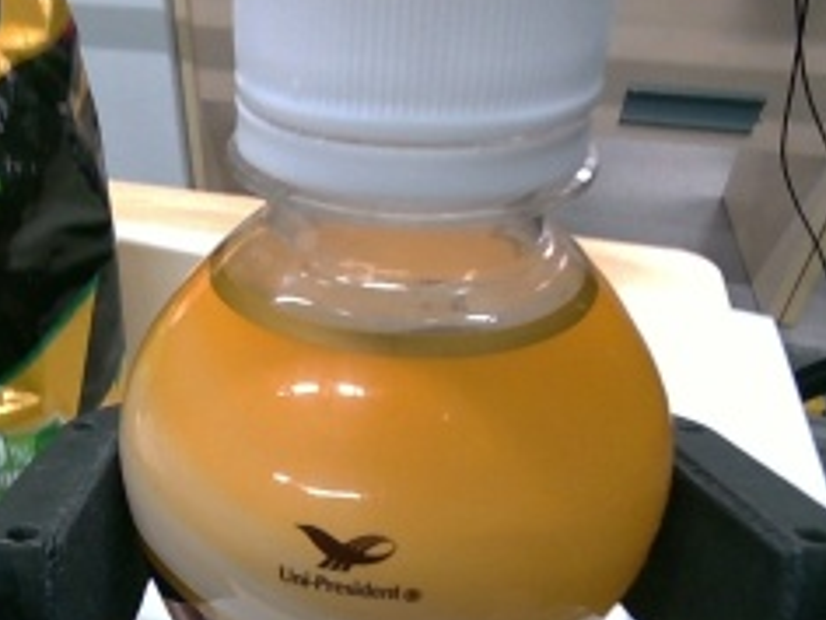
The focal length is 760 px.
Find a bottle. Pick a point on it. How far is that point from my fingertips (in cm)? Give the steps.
Where the fingertips would meet: at (369, 464), depth ≈ 11.2 cm
Bottle: at (397, 429), depth ≈ 6.6 cm
Ahead = object depth − fingertip depth = 6.6 − 11.2 = -4.6 cm
Right of the fingertips ≈ -0.1 cm
Down from the fingertips ≈ -0.6 cm
Distance = √(ahead² + right² + down²) = √((-4.6)² + (-0.1)² + (-0.6)²) = 4.6 cm
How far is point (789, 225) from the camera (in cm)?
135.1
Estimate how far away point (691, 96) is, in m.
1.23
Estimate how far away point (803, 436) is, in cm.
30.4
